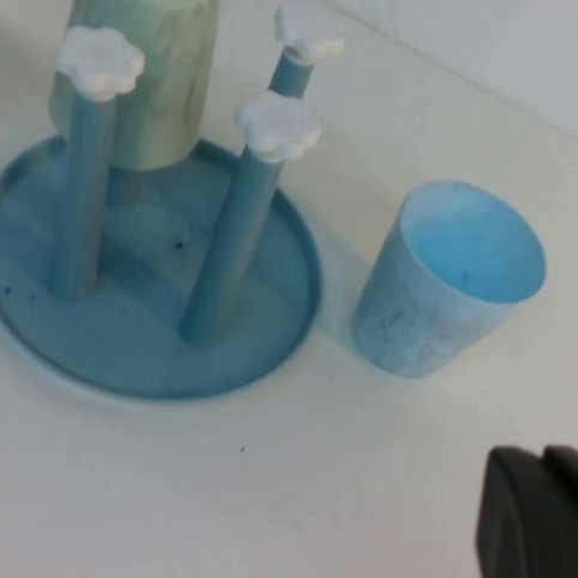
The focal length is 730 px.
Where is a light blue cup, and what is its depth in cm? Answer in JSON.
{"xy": [450, 293], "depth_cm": 33.2}
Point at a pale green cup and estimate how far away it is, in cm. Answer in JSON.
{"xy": [154, 74], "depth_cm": 31.8}
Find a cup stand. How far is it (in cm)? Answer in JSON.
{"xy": [145, 332], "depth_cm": 37.2}
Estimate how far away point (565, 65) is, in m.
0.558
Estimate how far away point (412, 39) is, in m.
0.598
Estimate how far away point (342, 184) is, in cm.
48.6
